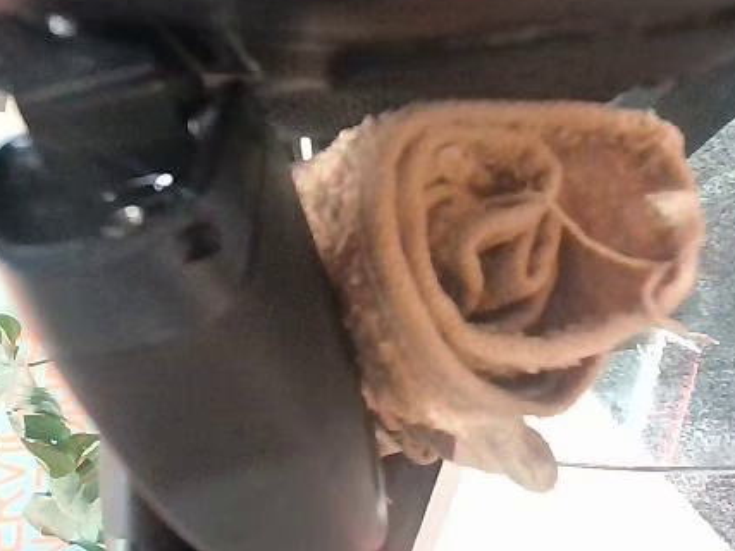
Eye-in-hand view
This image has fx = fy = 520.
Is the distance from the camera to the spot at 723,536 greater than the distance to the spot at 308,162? Yes
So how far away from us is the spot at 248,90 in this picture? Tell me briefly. Relative to the camera, the spot at 248,90 sits at a depth of 6.1 cm.
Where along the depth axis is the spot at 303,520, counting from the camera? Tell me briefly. The spot at 303,520 sits 8.1 cm from the camera.
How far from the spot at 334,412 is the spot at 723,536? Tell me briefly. The spot at 723,536 and the spot at 334,412 are 66.0 cm apart.
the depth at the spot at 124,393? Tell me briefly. The camera is separated from the spot at 124,393 by 6.1 cm.
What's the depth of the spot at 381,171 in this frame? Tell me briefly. The spot at 381,171 has a depth from the camera of 7.5 cm.
